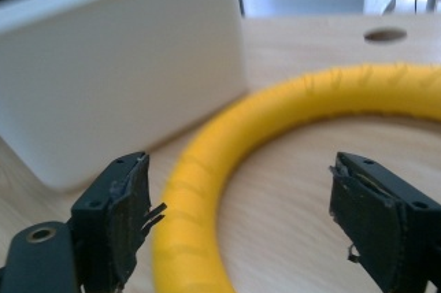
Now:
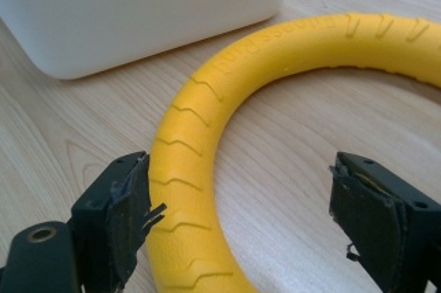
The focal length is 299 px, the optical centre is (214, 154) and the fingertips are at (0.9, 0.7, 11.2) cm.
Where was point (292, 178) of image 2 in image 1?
[295, 227]
